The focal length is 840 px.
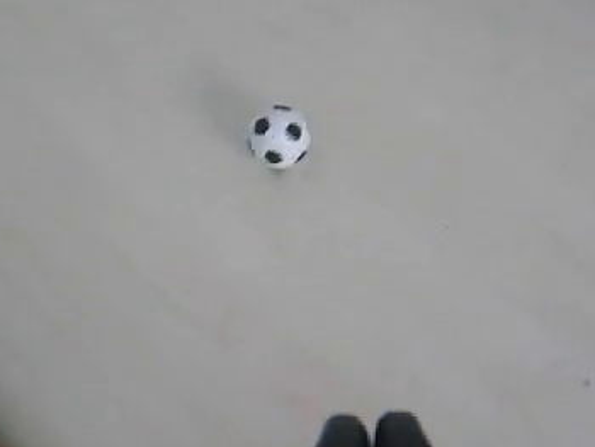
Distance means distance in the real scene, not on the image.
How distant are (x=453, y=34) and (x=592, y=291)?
0.648 feet

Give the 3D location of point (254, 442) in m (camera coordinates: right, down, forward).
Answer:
(-0.021, 0.106, 0.407)

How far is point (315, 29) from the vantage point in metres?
0.552

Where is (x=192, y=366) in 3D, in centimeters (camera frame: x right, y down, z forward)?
(-5.4, 7.4, 43.8)

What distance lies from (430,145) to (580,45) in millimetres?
111

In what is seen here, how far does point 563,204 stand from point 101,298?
0.257m

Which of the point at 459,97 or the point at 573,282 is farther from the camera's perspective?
the point at 459,97

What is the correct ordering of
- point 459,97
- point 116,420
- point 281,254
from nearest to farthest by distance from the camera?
point 116,420 < point 281,254 < point 459,97

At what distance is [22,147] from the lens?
0.556 m

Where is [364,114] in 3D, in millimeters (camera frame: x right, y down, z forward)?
(40, -65, 503)

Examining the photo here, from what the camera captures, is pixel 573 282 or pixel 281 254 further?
pixel 281 254

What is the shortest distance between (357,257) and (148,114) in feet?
0.591

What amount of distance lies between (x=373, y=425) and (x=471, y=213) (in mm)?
139

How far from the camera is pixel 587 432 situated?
367 mm

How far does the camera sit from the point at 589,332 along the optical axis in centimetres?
39.3

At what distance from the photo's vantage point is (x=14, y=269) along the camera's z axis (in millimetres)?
501

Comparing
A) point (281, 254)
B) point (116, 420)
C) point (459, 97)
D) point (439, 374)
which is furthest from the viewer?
point (459, 97)

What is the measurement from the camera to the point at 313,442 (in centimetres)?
39.8

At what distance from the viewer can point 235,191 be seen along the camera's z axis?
49.4cm

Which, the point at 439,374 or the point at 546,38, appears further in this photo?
the point at 546,38

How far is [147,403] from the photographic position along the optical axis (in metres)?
0.433

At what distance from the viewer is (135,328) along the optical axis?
0.459 metres

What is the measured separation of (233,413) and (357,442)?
32.4 cm
